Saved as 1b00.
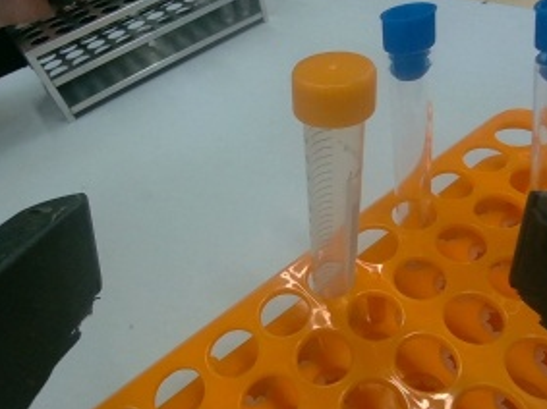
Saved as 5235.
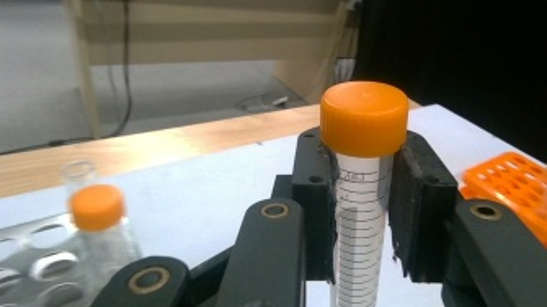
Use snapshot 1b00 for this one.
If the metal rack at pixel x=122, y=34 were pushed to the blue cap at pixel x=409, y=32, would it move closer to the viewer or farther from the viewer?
Closer.
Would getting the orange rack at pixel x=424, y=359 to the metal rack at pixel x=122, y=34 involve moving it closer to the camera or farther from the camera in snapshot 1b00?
Farther.
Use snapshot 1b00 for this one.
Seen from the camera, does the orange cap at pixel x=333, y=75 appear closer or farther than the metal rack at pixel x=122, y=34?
Closer.
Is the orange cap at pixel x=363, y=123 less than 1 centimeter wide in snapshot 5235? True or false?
False.
